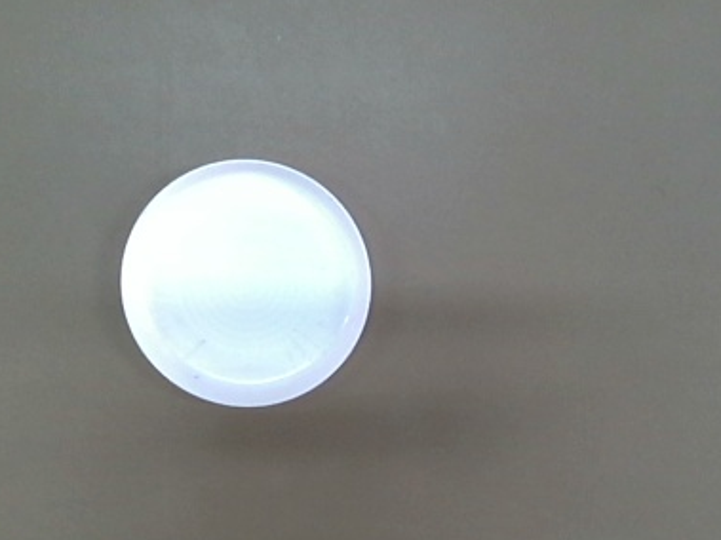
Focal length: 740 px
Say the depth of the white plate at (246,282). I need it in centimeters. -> about 55.9 centimeters
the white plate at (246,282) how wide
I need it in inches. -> about 7.4 inches
